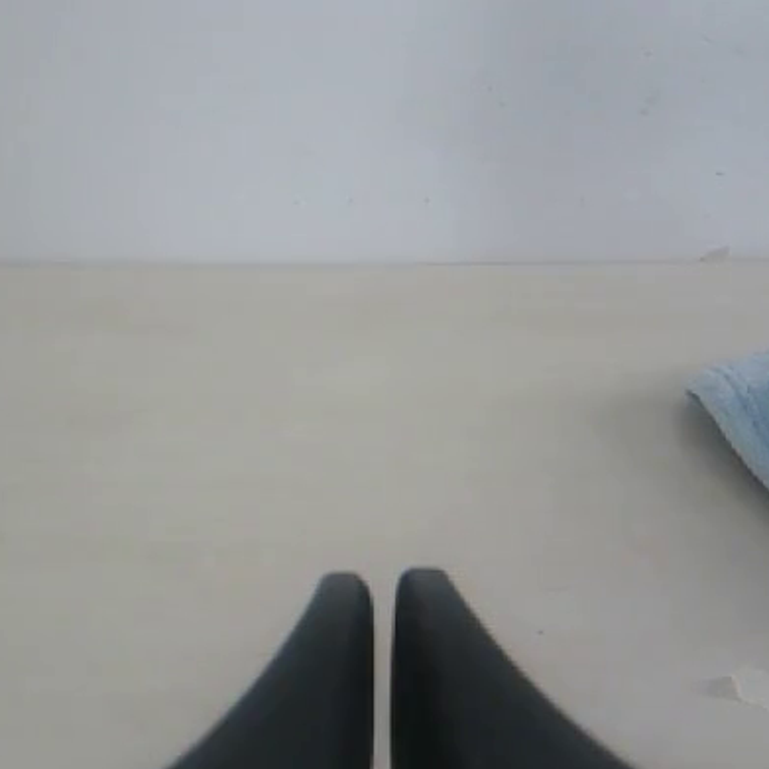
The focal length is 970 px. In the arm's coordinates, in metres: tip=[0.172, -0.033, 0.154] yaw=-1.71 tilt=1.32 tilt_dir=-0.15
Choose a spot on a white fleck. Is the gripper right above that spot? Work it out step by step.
White fleck: pixel (756, 687)
Going straight down, the gripper lands: below the picture
Offset right in the picture ~ 0.148 m
Offset up in the picture ~ 0.160 m
Picture right, in the arm's axes = (cos(yaw), sin(yaw)) = (cos(-1.71), sin(-1.71)) = (-0.139, -0.990)
Picture up, in the arm's axes = (-sin(yaw), cos(yaw)) = (0.990, -0.139)
Move = offset right * picture right + offset up * picture up = 0.148 * (-0.139, -0.990) + 0.160 * (0.990, -0.139) = (0.138, -0.169) m
New position = tip + move = (0.172, -0.033) + (0.138, -0.169) = (0.310, -0.202) m
Length of the move = sqrt(0.138**2 + (-0.169)**2) = 0.218 m
Lined up (within 0.02 m)? 0.218 >= 0.02, so no
